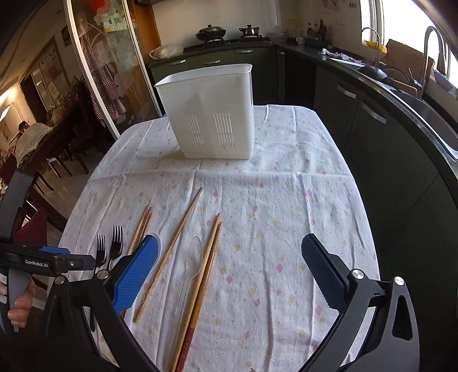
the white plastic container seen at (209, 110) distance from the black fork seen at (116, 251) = 26 cm
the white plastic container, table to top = 16 cm
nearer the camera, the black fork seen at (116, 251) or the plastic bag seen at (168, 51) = the black fork
